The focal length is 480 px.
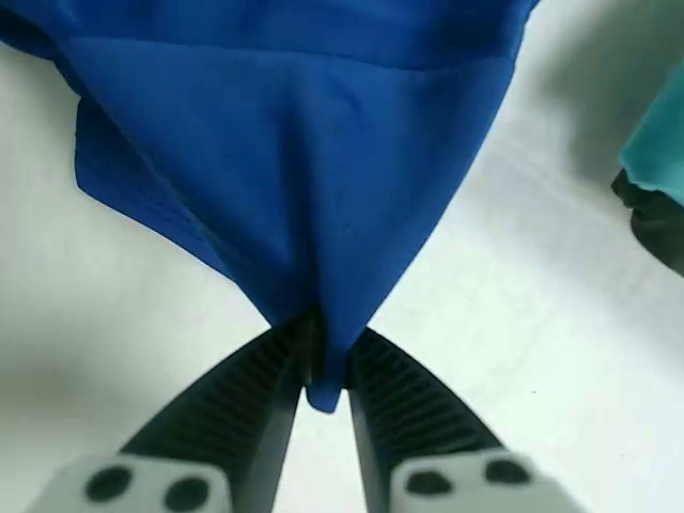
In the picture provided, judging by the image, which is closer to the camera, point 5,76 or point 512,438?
point 5,76

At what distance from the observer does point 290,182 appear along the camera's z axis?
160mm

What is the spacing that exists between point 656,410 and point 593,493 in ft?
0.16

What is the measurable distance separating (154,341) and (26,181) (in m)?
0.08

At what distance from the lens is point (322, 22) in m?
0.17

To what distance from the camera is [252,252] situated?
154 millimetres

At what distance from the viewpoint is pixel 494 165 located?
0.642ft

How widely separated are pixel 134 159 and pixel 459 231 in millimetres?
130

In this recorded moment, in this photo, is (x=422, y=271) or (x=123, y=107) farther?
(x=422, y=271)

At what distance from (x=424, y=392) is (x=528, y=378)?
0.13m

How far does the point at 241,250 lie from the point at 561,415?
0.539 feet

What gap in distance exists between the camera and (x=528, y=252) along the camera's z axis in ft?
0.67

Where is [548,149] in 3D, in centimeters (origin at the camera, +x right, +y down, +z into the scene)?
(7.9, -4.4, 19.6)

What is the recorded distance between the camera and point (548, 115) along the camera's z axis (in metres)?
0.19

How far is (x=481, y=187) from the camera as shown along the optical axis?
19.7 centimetres

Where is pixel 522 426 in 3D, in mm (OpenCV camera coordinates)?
(77, 77, 220)

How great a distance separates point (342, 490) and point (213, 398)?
150mm

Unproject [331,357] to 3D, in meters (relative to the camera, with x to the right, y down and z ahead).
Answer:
(-0.006, 0.027, 0.130)

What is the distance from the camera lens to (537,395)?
21.8 cm

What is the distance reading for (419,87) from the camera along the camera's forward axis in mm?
176
